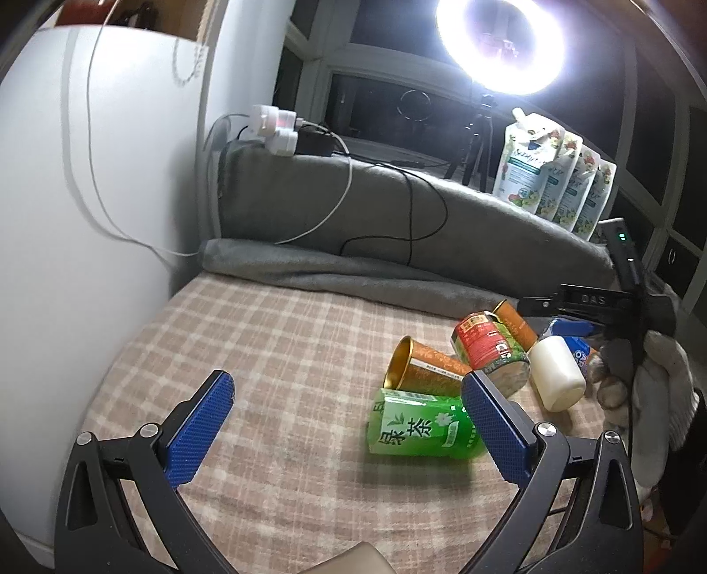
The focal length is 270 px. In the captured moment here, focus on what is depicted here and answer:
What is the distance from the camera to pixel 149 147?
253 millimetres

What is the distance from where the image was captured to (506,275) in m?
0.421

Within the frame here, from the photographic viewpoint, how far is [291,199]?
39.7 centimetres

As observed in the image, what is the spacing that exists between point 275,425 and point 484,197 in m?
0.423

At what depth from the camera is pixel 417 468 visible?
0.213 m

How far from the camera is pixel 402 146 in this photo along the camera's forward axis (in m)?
1.006

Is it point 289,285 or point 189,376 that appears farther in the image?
point 289,285

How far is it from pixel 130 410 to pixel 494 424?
0.299 metres

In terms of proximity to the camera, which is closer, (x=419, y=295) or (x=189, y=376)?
(x=189, y=376)

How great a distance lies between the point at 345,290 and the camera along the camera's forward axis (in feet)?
1.363

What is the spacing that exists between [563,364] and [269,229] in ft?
1.604

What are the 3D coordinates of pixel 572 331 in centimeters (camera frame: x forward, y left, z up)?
(25.0, -27.8, -4.6)

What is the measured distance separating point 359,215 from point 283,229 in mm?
127

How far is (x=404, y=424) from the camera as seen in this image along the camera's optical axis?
199 millimetres

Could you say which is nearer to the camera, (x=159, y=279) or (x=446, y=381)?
(x=446, y=381)

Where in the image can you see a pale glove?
(654, 375)

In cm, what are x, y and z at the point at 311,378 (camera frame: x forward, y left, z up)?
(28.2, 4.0, -9.1)

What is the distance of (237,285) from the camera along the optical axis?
393 millimetres
